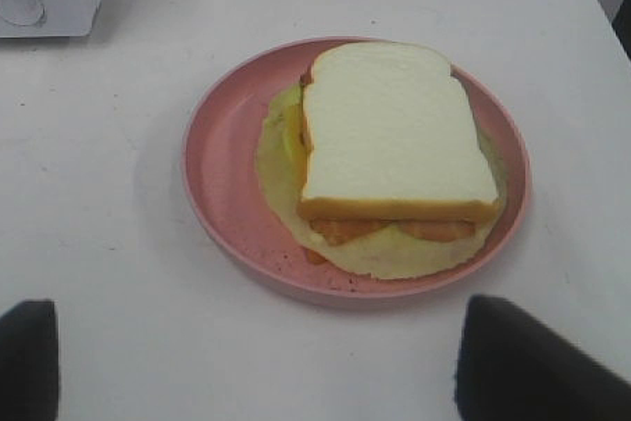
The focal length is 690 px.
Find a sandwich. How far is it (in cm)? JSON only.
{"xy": [380, 174], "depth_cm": 38.5}
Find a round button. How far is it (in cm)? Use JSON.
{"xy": [18, 6], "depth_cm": 49.7}
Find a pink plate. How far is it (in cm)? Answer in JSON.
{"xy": [225, 197], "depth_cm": 43.8}
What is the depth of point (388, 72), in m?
0.438
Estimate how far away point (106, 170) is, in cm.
46.2
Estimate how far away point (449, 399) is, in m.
0.360
